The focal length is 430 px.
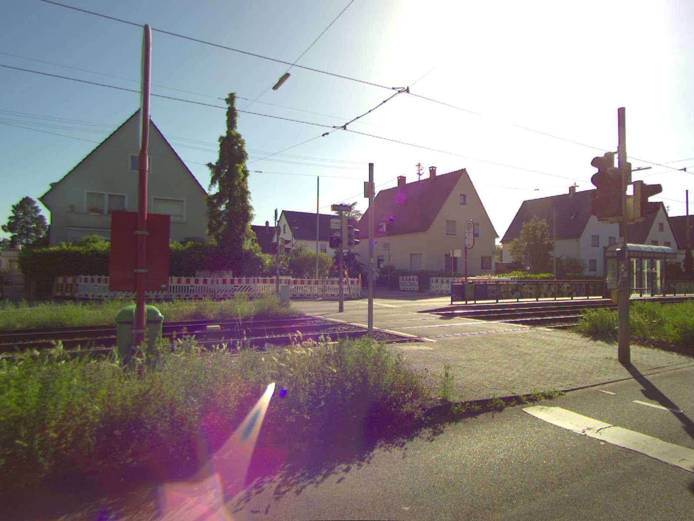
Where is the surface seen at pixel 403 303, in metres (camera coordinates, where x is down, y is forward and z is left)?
(1.66, 17.27, -2.31)

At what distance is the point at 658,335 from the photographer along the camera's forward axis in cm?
830

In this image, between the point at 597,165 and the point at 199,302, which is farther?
the point at 199,302

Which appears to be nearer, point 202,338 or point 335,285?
point 202,338

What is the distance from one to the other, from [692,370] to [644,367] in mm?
644

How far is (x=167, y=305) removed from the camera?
11902mm

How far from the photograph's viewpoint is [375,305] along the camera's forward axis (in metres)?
16.7

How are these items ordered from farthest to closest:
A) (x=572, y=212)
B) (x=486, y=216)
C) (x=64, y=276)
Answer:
1. (x=572, y=212)
2. (x=486, y=216)
3. (x=64, y=276)

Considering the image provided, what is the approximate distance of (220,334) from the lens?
31.7 ft

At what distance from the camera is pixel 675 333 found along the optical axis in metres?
8.08

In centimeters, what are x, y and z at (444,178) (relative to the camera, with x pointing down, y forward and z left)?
(-770, 4151, -956)

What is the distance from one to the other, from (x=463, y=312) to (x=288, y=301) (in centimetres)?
560

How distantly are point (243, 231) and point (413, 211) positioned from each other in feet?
70.4

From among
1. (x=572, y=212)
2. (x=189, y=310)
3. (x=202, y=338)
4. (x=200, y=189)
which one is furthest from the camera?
(x=572, y=212)

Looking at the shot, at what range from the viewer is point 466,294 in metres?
18.4

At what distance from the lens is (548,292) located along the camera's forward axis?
858 inches

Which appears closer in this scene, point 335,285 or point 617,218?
point 617,218

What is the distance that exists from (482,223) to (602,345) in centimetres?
3586

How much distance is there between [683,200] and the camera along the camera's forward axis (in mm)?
50893

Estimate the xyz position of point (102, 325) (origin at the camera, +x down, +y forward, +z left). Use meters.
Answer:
(1.48, 10.17, 5.74)

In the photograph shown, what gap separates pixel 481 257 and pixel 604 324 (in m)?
34.4

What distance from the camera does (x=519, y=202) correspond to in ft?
200

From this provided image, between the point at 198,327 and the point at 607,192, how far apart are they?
30.7 ft
